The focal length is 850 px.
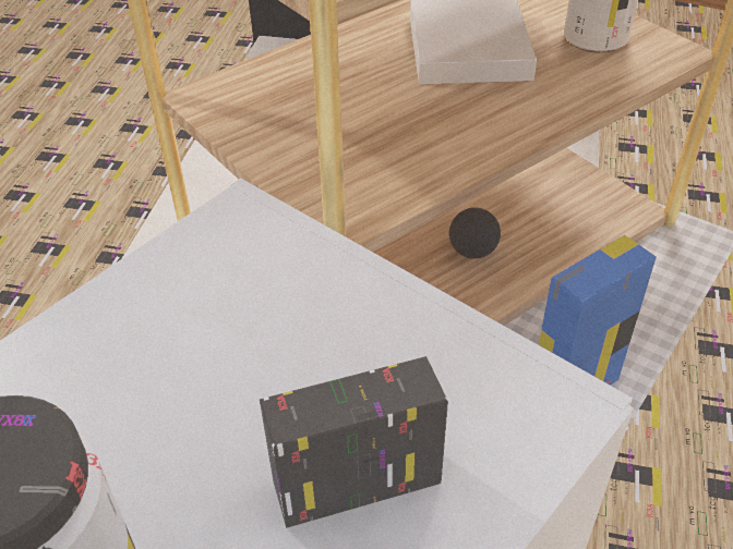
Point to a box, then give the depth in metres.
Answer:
(598,308), 0.722 metres

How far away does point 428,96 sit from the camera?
0.818 meters

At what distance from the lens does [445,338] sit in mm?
503

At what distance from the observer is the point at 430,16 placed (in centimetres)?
88.0

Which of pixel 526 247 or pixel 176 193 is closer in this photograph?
pixel 176 193

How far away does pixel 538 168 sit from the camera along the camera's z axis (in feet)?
3.517

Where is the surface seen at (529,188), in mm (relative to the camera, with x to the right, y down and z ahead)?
(199, -104, 1043)

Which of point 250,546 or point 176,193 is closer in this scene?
point 250,546

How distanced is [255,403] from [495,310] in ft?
1.552

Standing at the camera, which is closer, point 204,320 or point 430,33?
point 204,320

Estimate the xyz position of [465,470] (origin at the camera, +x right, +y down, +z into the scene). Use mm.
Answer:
(51, 101, 439)

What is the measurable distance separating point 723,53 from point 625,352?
0.314m

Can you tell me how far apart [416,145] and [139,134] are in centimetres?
189.2

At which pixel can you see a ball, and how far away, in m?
(475, 233), 0.917 m

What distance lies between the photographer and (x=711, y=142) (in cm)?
241.3

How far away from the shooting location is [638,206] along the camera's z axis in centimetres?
101.6

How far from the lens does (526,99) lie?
0.811m

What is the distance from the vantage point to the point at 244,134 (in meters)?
0.778

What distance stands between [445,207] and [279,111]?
199mm
